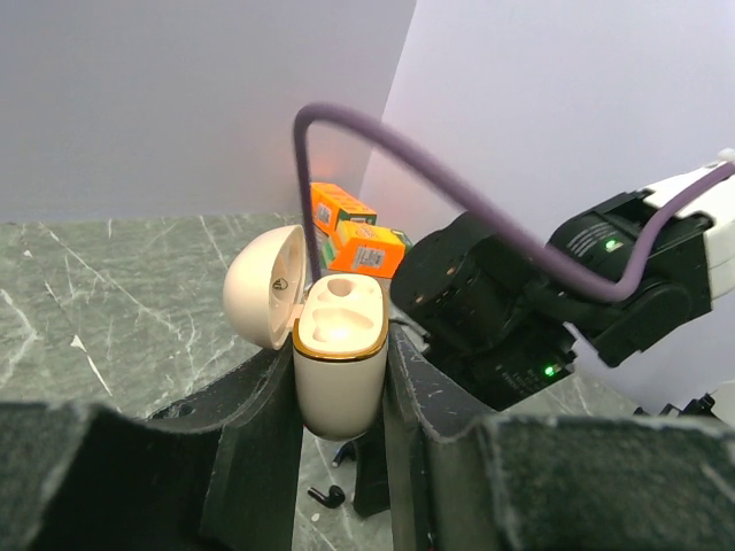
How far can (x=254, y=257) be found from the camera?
0.103 metres

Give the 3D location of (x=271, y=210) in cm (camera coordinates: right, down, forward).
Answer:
(-19.2, -13.8, 91.8)

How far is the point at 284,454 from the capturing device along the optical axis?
0.317ft

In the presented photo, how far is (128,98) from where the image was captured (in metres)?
0.633

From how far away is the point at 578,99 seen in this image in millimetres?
694

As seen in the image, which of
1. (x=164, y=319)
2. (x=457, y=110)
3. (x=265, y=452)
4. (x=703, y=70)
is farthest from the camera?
(x=457, y=110)

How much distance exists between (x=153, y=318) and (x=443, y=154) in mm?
606

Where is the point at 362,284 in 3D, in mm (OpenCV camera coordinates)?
(-1, 2, 127)

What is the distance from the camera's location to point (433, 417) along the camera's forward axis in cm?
7.4

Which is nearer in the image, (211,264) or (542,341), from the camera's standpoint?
(542,341)

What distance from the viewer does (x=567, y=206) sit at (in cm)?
72.7

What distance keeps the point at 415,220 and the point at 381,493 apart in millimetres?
671

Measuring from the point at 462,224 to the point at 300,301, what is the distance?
148 millimetres

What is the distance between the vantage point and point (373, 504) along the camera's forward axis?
0.346 meters

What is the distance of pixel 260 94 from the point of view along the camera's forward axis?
76.7cm

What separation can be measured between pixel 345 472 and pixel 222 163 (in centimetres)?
58.6

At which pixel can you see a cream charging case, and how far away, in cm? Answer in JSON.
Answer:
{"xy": [339, 344], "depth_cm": 10.3}
